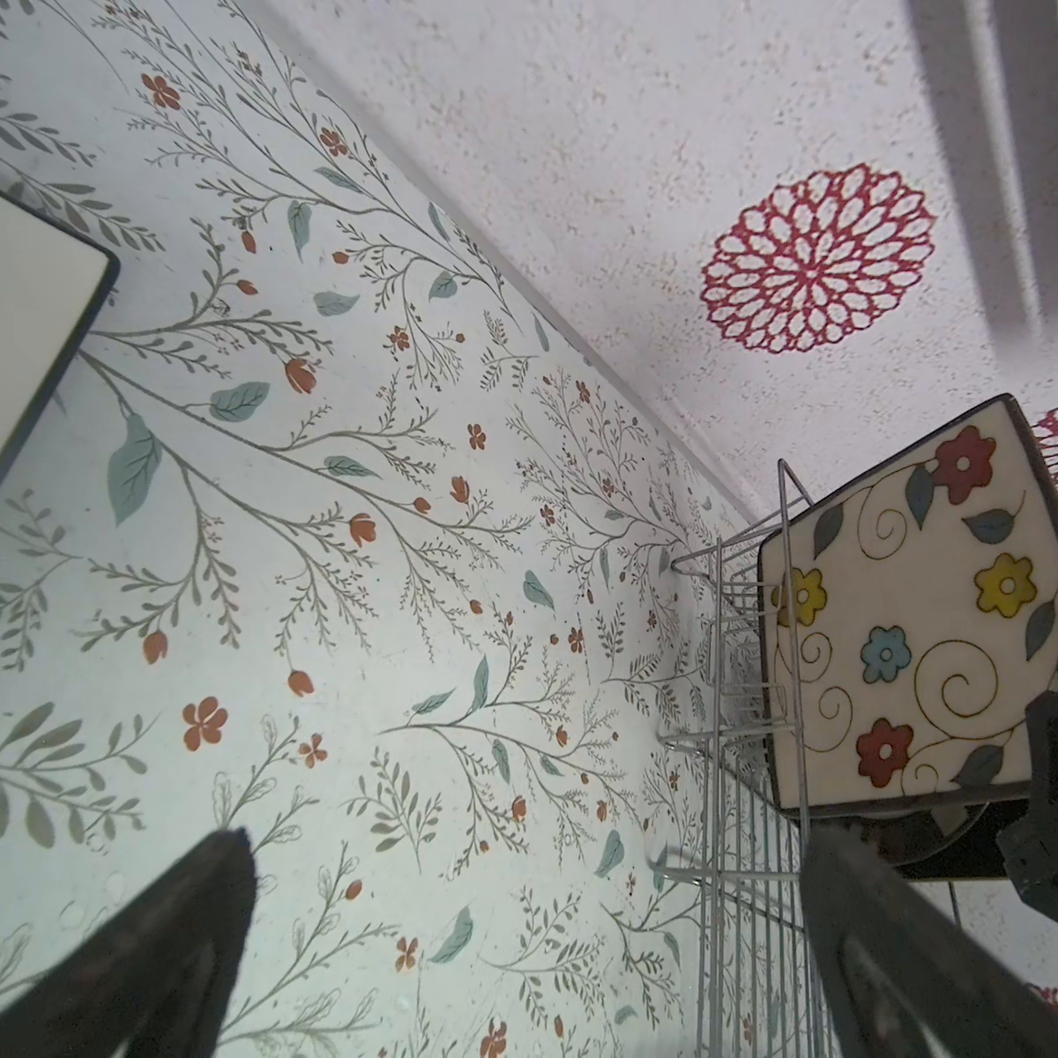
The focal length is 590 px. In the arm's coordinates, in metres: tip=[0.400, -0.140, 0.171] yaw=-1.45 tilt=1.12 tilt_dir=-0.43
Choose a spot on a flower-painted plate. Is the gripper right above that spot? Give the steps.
Flower-painted plate: at (914, 631)
Where the gripper would land: (147, 834)
Offset right in the image ≈ 0.346 m
Offset up in the image ≈ 0.097 m
Image right, in the arm's axes = (cos(yaw), sin(yaw)) = (cos(-1.45), sin(-1.45)) = (0.121, -0.993)
Image up, in the arm's axes = (-sin(yaw), cos(yaw)) = (0.993, 0.121)
Move = offset right × image right + offset up × image up = 0.346 × (0.121, -0.993) + 0.097 × (0.993, 0.121) = (0.138, -0.332) m
Target = tip + move = (0.400, -0.140) + (0.138, -0.332) = (0.538, -0.472) m
Length of the move = √(0.138² + (-0.332)²) = 0.360 m
Lined up (within 0.02 m)? 0.360 ≥ 0.02, so no
